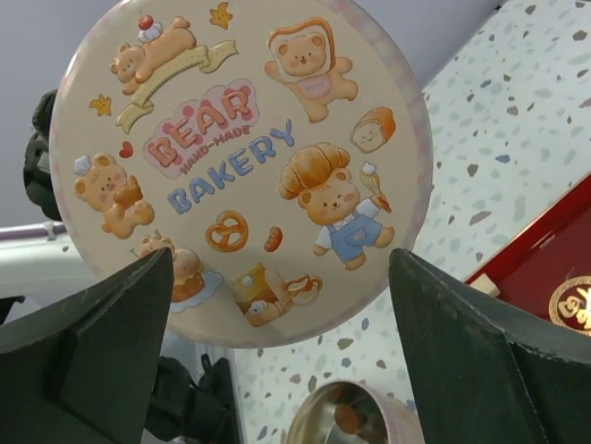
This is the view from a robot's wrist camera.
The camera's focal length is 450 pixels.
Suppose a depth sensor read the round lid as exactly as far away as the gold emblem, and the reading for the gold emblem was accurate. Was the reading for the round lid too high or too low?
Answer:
Too high.
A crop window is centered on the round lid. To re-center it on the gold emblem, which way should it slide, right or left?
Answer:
Right.
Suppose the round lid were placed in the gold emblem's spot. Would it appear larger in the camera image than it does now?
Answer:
No.
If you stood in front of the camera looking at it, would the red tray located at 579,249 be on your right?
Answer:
No.
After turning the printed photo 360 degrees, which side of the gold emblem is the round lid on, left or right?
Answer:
Left.
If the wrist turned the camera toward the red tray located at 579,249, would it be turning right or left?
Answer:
Right.
